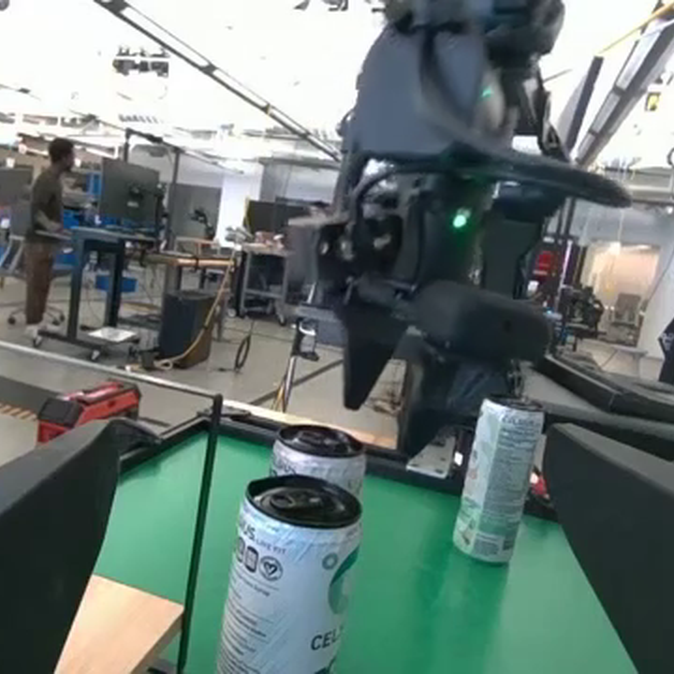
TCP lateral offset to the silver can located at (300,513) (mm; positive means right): -1
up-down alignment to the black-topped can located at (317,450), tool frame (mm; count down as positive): 126
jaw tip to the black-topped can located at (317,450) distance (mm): 252
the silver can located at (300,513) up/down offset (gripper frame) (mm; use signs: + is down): 105
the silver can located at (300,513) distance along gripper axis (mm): 127
